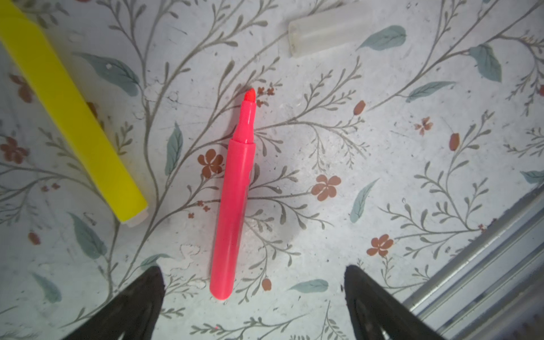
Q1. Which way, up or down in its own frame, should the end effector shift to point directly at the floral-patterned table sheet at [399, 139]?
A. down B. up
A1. B

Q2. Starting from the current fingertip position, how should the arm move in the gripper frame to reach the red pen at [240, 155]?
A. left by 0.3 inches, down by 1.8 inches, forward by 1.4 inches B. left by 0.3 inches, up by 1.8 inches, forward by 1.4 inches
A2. B

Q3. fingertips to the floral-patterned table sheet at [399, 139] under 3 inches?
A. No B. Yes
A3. A

